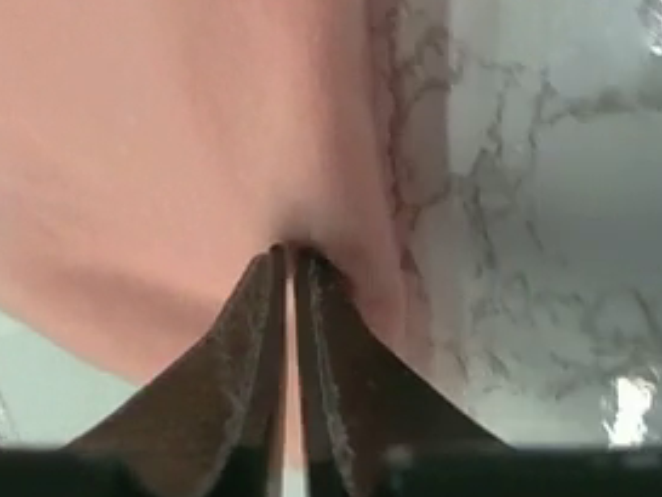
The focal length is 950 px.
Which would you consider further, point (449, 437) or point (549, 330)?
point (549, 330)

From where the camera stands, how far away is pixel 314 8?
133 millimetres

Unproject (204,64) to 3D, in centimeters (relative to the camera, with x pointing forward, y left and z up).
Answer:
(15.5, 2.1, 3.1)

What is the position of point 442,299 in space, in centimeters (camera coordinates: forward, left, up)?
(14.9, -1.7, -0.8)

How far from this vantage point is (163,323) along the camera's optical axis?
0.202 m

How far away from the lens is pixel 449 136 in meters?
0.134

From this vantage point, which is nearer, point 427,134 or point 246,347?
point 246,347

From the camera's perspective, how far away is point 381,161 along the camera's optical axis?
0.145 meters

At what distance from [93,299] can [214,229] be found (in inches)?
2.27

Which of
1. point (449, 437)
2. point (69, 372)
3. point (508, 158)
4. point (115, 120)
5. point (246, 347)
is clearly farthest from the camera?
point (69, 372)

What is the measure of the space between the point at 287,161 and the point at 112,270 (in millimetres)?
73

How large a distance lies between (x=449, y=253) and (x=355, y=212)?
1.6 centimetres

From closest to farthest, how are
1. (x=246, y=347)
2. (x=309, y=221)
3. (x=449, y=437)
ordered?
(x=449, y=437) → (x=246, y=347) → (x=309, y=221)

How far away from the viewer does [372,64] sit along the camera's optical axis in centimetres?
13.8

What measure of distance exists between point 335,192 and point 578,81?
0.044 m

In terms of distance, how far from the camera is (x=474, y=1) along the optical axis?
122 mm

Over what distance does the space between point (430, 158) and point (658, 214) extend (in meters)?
0.034

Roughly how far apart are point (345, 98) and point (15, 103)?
0.098m

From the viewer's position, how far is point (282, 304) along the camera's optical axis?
127mm

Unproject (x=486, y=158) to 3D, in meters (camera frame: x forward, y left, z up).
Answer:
(0.132, -0.021, 0.013)

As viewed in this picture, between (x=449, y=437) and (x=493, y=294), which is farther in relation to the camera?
(x=493, y=294)

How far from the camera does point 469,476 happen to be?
0.113 ft

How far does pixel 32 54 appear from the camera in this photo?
194 mm
